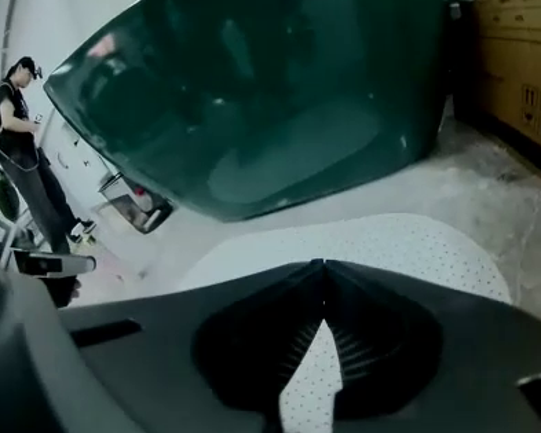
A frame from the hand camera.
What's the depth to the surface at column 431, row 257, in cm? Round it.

29

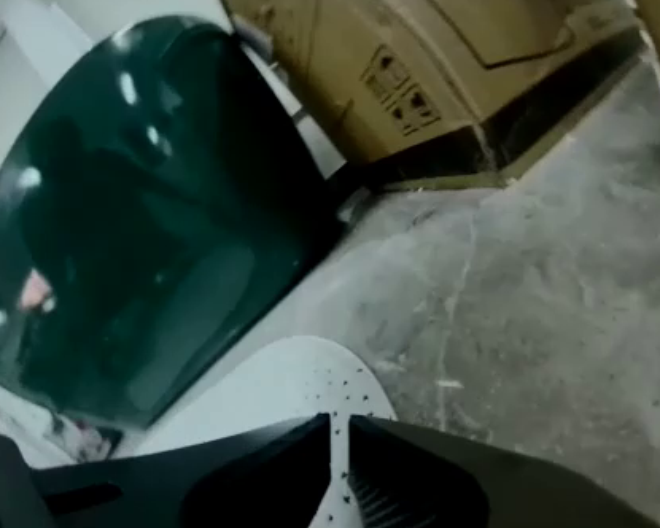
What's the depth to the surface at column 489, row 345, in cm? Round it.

11

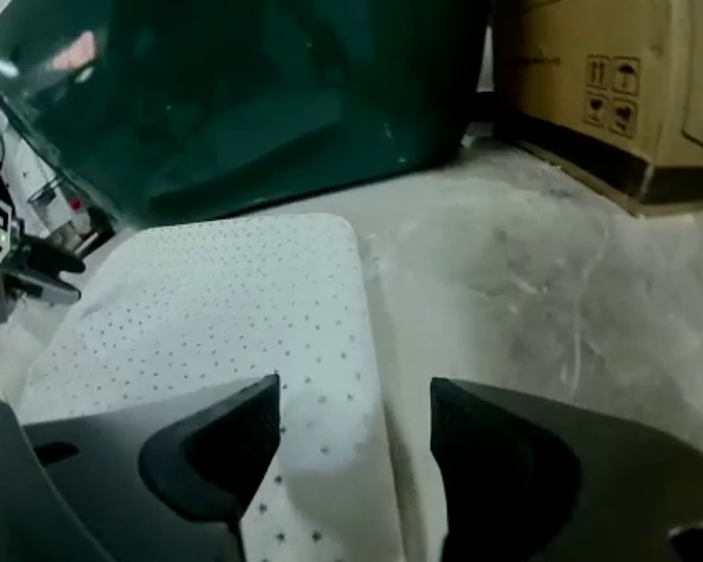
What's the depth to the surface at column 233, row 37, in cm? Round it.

23

